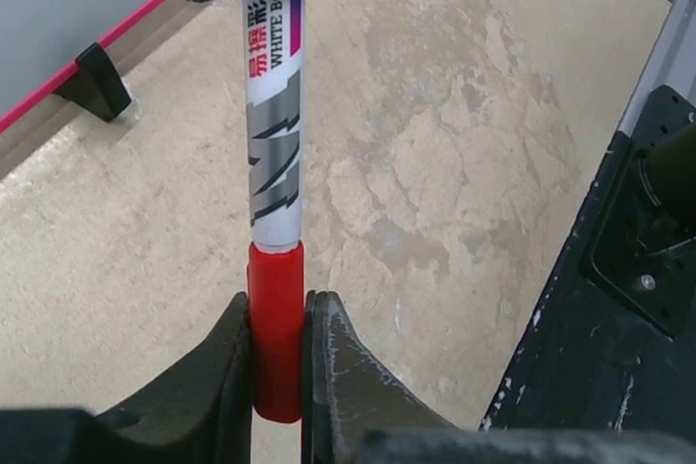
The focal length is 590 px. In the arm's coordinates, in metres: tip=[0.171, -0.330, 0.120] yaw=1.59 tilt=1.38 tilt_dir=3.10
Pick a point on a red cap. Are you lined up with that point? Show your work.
Red cap: at (277, 290)
Going straight down, the gripper lands at: (214, 390)
Gap right in the picture ≈ -0.012 m, ignoring height (the point only appears right of the landing spot because of the viewpoint)
Gap up in the picture ≈ -0.011 m, ignoring height (the point only appears above the landing spot because of the viewpoint)
Picture right, in the arm's axes = (cos(yaw), sin(yaw)) = (cos(1.59), sin(1.59)) = (-0.019, 1.000)
Picture up, in the arm's axes = (-sin(yaw), cos(yaw)) = (-1.000, -0.019)
Move = gap right · picture right + gap up · picture up = -0.012 · (-0.019, 1.000) + (-0.011) · (-1.000, -0.019) = (0.011, -0.012) m
New position = tip + move = (0.171, -0.330) + (0.011, -0.012) = (0.182, -0.342) m
Length of the move = √(0.011² + (-0.012)²) = 0.016 m
Lined up (within 0.02 m)? 0.016 < 0.02, so yes
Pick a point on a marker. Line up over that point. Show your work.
Marker: at (273, 4)
Going straight down, the gripper lands at: (214, 390)
Gap right in the picture ≈ -0.026 m, ignoring height (the point only appears right of the landing spot because of the viewpoint)
Gap up in the picture ≈ 0.019 m
Picture right, in the arm's axes = (cos(yaw), sin(yaw)) = (cos(1.59), sin(1.59)) = (-0.019, 1.000)
Picture up, in the arm's axes = (-sin(yaw), cos(yaw)) = (-1.000, -0.019)
Move = gap right · picture right + gap up · picture up = -0.026 · (-0.019, 1.000) + 0.019 · (-1.000, -0.019) = (-0.019, -0.026) m
New position = tip + move = (0.171, -0.330) + (-0.019, -0.026) = (0.152, -0.356) m
Length of the move = √((-0.019)² + (-0.026)²) = 0.032 m
Lined up to begin with (within 0.02 m)? 0.032 ≥ 0.02, so no
